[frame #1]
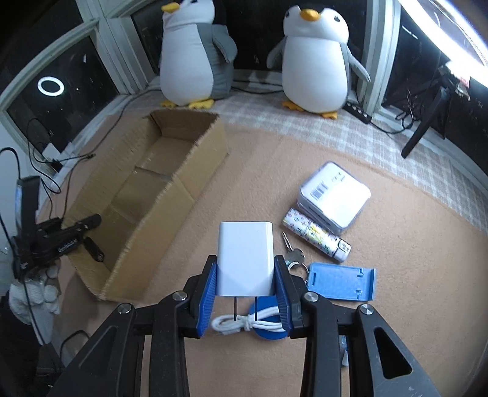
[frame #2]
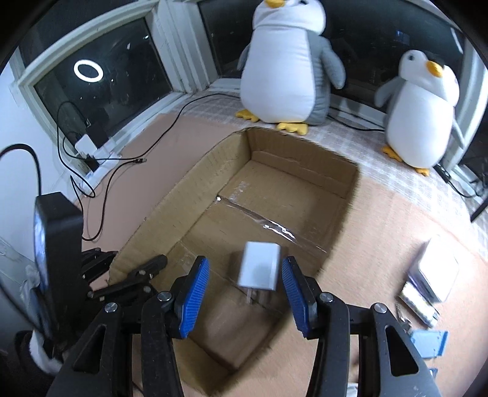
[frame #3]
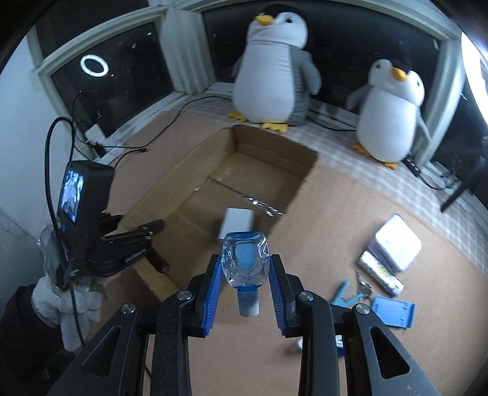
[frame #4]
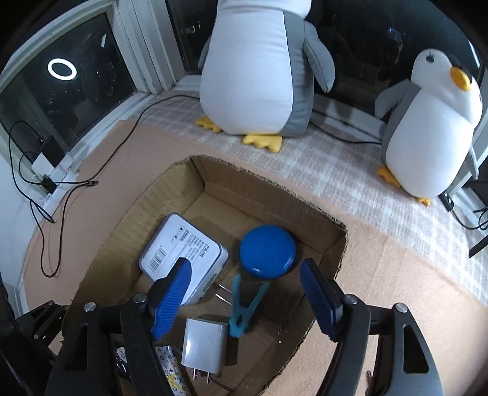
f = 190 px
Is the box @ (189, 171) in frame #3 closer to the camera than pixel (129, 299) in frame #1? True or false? False
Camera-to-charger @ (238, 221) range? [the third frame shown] 23.7 centimeters
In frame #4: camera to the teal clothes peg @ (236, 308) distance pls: 14.5 centimeters
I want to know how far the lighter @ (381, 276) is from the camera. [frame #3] 18.7 centimeters
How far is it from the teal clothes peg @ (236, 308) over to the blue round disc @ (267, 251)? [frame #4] 5.7 centimeters
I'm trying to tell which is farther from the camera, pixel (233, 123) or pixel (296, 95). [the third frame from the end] Pixel (233, 123)
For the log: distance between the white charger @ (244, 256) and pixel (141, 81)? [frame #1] 71.1 centimeters
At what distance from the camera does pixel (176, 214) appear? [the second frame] 21.4 centimeters
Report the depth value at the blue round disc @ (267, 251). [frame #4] 16.3 centimeters
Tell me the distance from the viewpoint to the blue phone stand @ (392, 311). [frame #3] 16.3 centimeters
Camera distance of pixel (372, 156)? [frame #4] 23.6 centimeters
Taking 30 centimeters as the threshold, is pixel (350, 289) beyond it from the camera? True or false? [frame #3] False
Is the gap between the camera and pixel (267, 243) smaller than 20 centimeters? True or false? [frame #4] True
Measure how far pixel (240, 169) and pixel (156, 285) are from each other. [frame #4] 11.1 centimeters
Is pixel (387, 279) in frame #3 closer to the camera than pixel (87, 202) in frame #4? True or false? True
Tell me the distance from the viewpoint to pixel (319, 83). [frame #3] 28.7 centimeters
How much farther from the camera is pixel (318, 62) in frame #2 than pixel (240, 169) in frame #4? 6.1 centimeters
